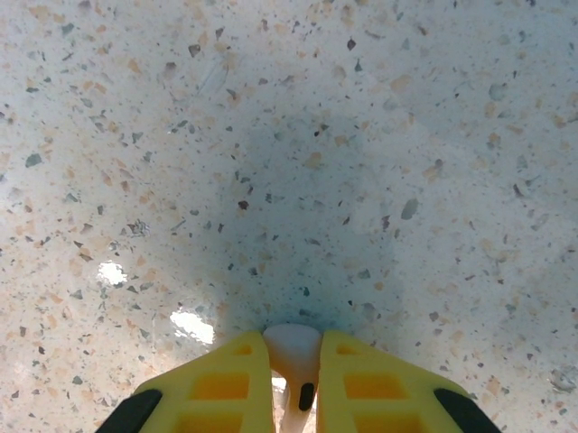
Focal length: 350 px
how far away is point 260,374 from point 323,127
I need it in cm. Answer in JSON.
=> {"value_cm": 5.6}
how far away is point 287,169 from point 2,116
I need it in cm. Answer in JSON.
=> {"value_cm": 7.2}
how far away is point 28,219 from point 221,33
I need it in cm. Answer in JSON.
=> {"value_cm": 6.8}
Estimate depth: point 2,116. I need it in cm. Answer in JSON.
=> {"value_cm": 8.7}
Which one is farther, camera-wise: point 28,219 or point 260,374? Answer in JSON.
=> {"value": "point 28,219"}
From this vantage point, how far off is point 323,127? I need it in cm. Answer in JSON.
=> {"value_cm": 8.5}
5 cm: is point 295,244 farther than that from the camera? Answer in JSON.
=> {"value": true}
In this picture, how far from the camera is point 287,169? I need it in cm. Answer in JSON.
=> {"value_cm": 8.7}
